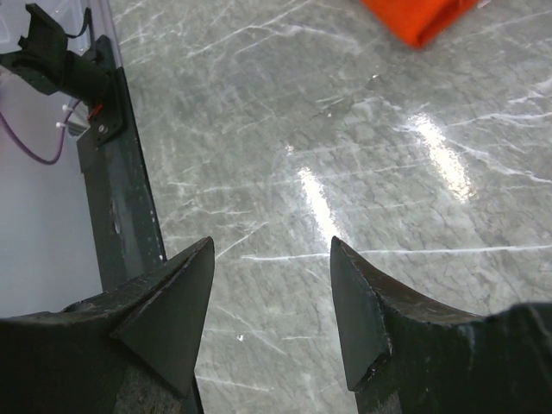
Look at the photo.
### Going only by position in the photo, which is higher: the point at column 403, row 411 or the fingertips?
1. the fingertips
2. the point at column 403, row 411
1

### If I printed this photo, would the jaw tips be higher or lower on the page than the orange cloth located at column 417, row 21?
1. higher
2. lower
2

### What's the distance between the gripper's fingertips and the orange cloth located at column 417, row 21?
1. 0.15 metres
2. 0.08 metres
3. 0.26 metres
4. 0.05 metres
3

